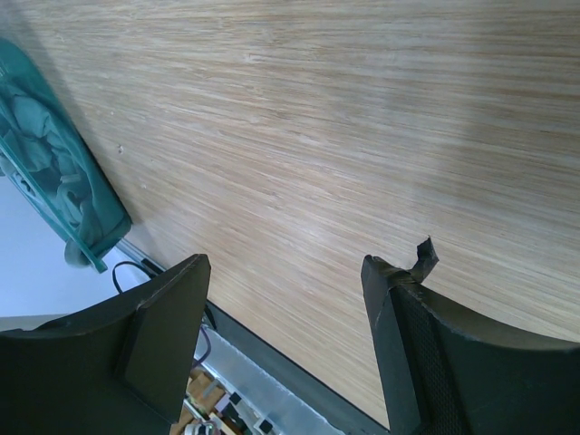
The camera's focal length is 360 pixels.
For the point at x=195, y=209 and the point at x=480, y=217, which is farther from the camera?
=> the point at x=195, y=209
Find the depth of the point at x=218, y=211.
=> 32 cm
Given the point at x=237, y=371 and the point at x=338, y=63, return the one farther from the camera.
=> the point at x=237, y=371
